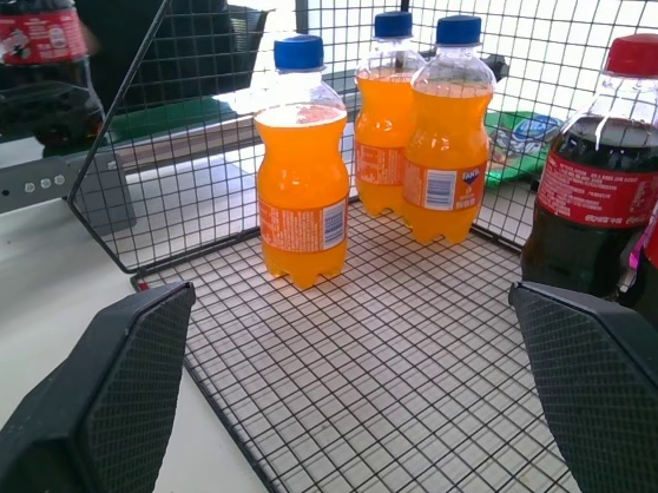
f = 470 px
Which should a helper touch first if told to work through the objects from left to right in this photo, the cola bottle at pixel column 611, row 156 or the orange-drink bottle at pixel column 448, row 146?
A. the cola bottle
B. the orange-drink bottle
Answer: B
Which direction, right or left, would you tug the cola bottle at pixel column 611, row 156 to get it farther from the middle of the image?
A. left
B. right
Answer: B
